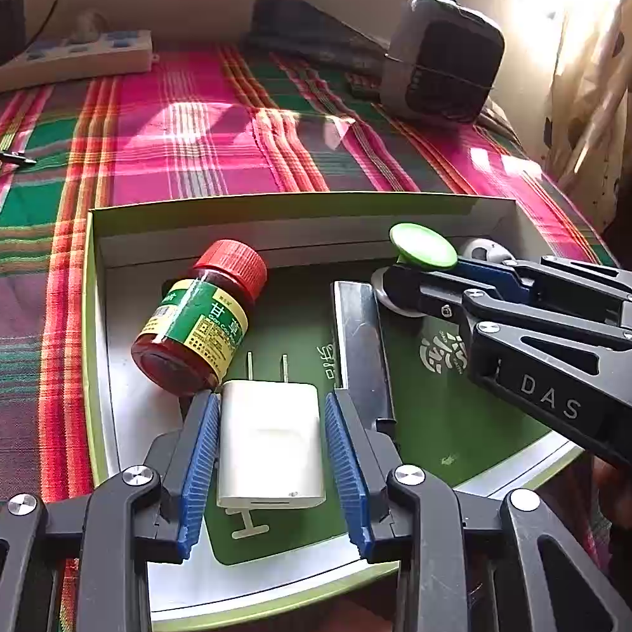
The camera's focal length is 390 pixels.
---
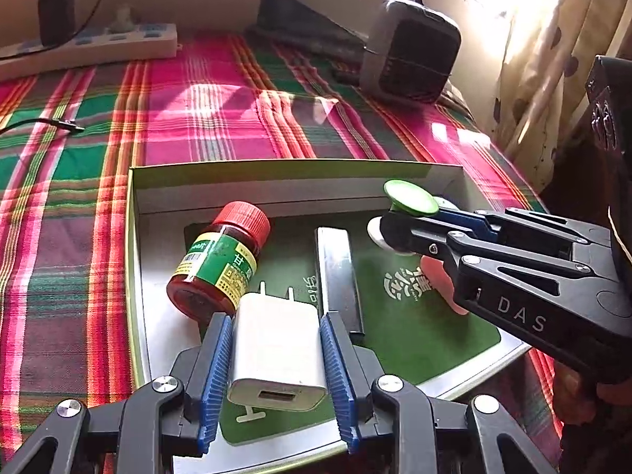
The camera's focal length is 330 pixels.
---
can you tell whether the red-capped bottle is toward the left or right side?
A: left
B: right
A
